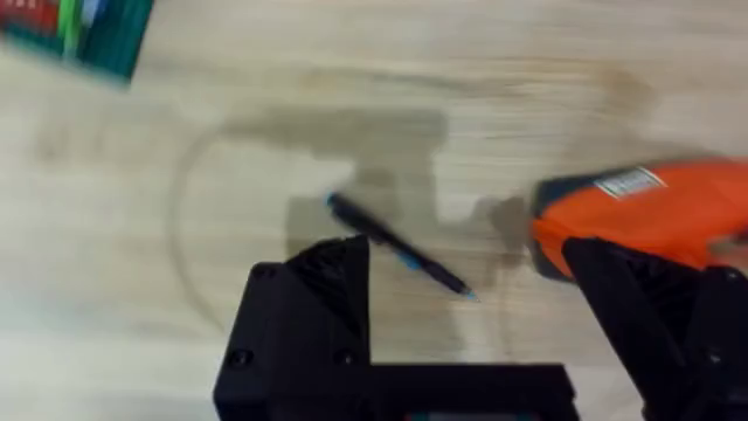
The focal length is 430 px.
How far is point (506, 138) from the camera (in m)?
0.34
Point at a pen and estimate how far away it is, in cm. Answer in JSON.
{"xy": [352, 215], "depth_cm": 32.9}
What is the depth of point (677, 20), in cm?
33.8
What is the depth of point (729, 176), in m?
0.28
